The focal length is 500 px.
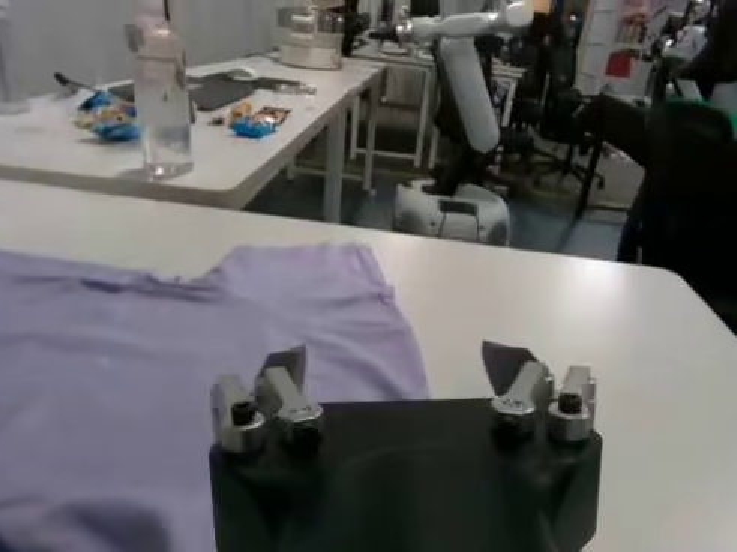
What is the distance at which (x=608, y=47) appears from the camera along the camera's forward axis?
4.578 meters

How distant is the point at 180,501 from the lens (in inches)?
10.86

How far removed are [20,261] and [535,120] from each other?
12.342 feet

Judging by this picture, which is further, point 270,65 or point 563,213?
point 563,213

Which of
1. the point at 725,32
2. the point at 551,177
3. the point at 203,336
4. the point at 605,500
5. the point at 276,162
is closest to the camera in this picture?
the point at 605,500

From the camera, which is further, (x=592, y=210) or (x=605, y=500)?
(x=592, y=210)

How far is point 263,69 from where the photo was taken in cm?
194.6

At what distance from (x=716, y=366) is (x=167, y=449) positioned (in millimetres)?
446

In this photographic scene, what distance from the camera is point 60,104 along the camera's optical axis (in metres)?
1.097

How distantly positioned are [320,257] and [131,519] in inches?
12.79

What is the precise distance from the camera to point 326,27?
214.7cm

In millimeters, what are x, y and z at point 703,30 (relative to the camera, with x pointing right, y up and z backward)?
(3423, 2510, -4817)

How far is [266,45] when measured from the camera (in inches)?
174.00

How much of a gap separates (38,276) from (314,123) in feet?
2.778

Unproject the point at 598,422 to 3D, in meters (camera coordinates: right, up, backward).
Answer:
(0.168, -0.107, -0.350)

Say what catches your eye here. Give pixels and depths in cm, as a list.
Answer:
- shirt [102,360]: 37.6 cm

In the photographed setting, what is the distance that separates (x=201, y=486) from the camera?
285 millimetres

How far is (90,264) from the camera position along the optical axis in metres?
0.494
